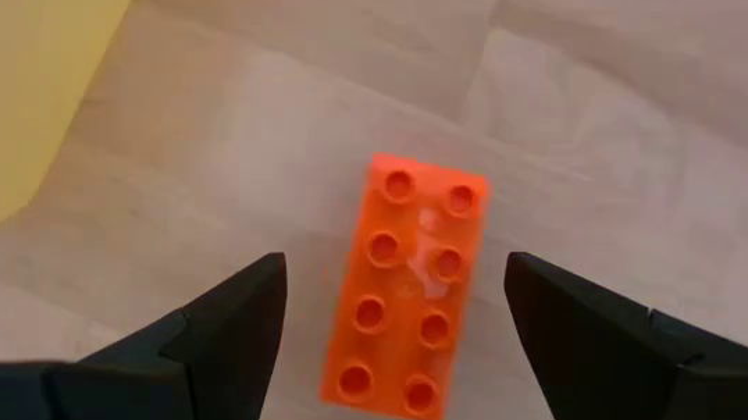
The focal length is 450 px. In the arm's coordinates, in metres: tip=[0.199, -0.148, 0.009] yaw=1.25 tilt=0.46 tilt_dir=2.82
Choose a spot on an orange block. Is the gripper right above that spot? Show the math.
Orange block: at (409, 287)
Going straight down, the gripper lands at: (395, 269)
Gap right in the picture ≈ 0.003 m
Gap up in the picture ≈ -0.004 m
Picture right, in the arm's axes = (cos(yaw), sin(yaw)) = (cos(1.25), sin(1.25)) = (0.315, 0.949)
Picture up, in the arm's axes = (-sin(yaw), cos(yaw)) = (-0.949, 0.315)
Move = gap right × picture right + gap up × picture up = 0.003 × (0.315, 0.949) + (-0.004) × (-0.949, 0.315) = (0.005, 0.002) m
New position = tip + move = (0.199, -0.148) + (0.005, 0.002) = (0.204, -0.146) m
Length of the move = √(0.005² + 0.002²) = 0.005 m
Lined up (within 0.02 m)? 0.005 < 0.02, so yes
